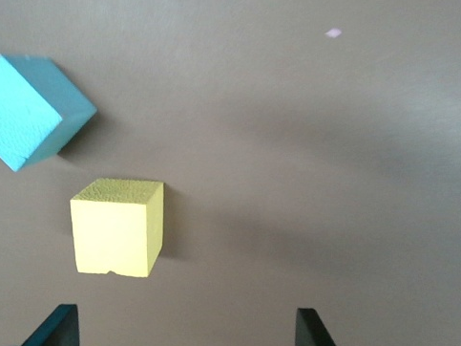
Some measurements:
- the yellow block ahead of fingertips along the approach axis: 118 mm
- end effector lateral offset to the yellow block: left by 60 mm
